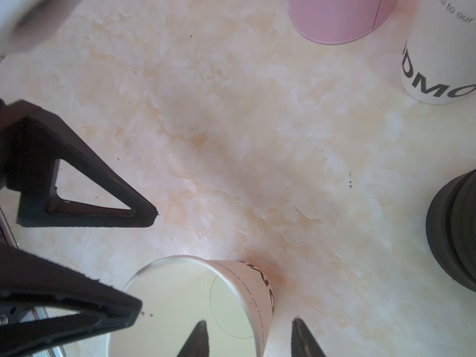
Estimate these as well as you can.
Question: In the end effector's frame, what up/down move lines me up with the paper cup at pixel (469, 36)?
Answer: 104 mm up

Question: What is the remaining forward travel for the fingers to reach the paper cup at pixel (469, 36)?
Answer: 89 mm

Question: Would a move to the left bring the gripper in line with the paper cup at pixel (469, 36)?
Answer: no

